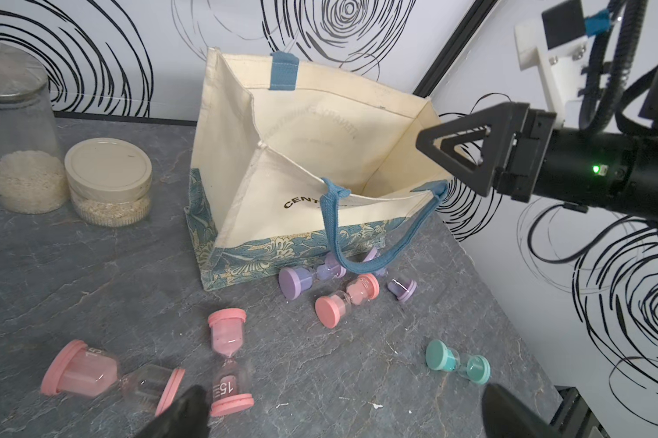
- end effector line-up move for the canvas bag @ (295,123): Left: 6.7 centimetres, then up: 2.4 centimetres.
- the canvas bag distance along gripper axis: 36.4 centimetres.
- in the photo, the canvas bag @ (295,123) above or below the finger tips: Above.
